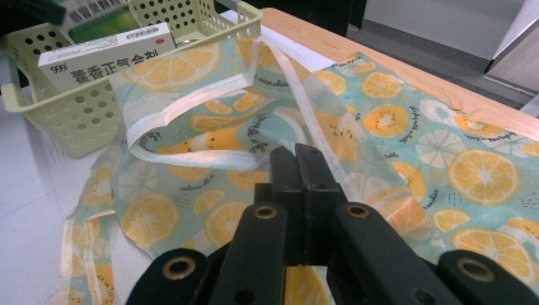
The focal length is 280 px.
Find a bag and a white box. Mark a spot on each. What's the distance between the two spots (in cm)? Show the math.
Bag: pixel (408, 139), depth ≈ 28.1 cm
White box: pixel (74, 65), depth ≈ 29.6 cm
Offset in the image plane ≈ 36.2 cm
Depth offset = 29.6 - 28.1 = 1.5 cm
Straight-line distance = sqrt(offset in the image plane^2 + depth offset^2) = sqrt(36.2^2 + 1.5^2) = 36.2 cm
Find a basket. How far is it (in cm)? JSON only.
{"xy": [78, 113], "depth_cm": 28.7}
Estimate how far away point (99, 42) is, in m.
0.307
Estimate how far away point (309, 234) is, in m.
0.080
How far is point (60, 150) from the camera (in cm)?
33.2
